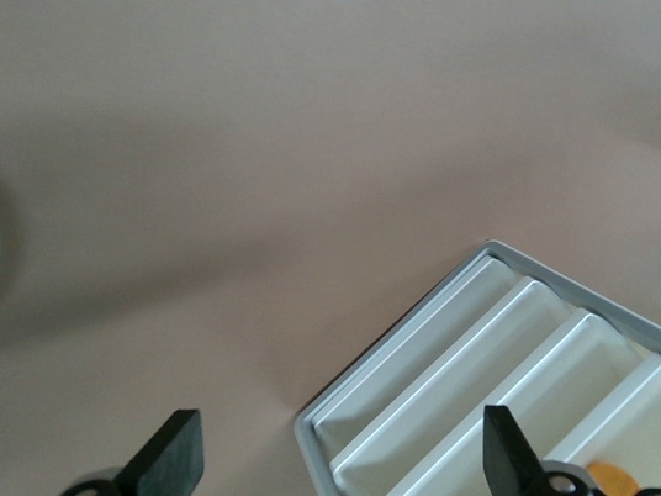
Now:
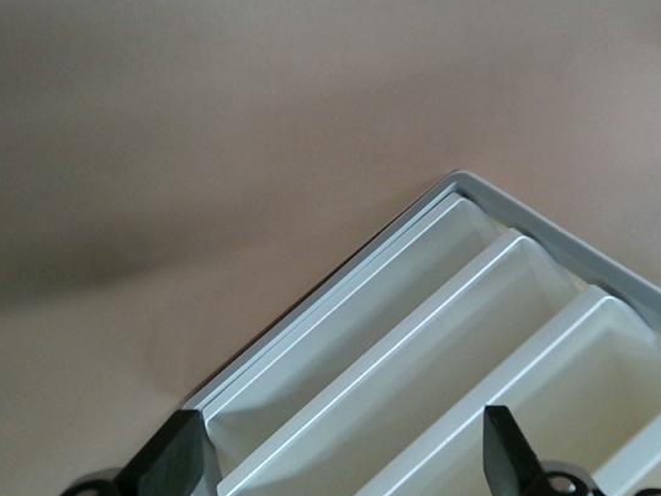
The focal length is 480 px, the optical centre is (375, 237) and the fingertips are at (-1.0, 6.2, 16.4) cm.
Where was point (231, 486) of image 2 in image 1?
[335, 466]
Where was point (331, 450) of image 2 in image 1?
[406, 443]
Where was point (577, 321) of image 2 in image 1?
[570, 331]
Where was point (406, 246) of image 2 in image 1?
[455, 294]
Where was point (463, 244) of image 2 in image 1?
[497, 291]
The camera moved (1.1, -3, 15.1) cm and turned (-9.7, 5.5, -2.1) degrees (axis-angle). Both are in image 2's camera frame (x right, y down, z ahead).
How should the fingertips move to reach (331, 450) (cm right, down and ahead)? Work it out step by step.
Same point in image 1: (406, 443)
Lens distortion: small
Corrected for the turn = (406, 443) rotated by (9.7, -5.5, 2.1) degrees = (354, 352)
Shift in y = 352 - 450 = -98 px
Pixels from centre = 352 - 237 = 115 px
Depth = (focal length * move down - pixels from centre * move ahead) / shift = (480 * (-3) - 115 * 15.1) / (-98) = (-1440 - 1736.5) / (-98) = -3176.5 / (-98) = 32.4 cm
Right of the camera = (x - centre x) * depth / focal length = (331 - 375) * 32.4 / 480 = -3.0 cm
Down from the camera = (y - centre y) * depth / focal length = (450 - 237) * 32.4 / 480 = 14.4 cm
From the fingertips = (right, down, depth) - fingertips = (-3.0, 14.4, 32.4) - (-1.0, 6.2, 16.4) = (-2.0, 8.2, 16.0) cm
Between the fingers? no
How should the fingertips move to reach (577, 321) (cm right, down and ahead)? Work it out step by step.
Same point in image 1: (570, 331)
Lens distortion: small
Corrected for the turn = (570, 331) rotated by (9.7, -5.5, 2.1) degrees = (513, 253)
Shift in y = 253 - 321 = -68 px
Pixels from centre = 253 - 237 = 16 px
Depth = (focal length * move down - pixels from centre * move ahead) / shift = (480 * (-3) - 16 * 15.1) / (-68) = (-1440 - 241.6) / (-68) = -1681.6 / (-68) = 24.7 cm
Right of the camera = (x - centre x) * depth / focal length = (577 - 375) * 24.7 / 480 = 10.4 cm
Down from the camera = (y - centre y) * depth / focal length = (321 - 237) * 24.7 / 480 = 4.3 cm
From the fingertips = (right, down, depth) - fingertips = (10.4, 4.3, 24.7) - (-1.0, 6.2, 16.4) = (11.4, -1.9, 8.3) cm
Between the fingers? no
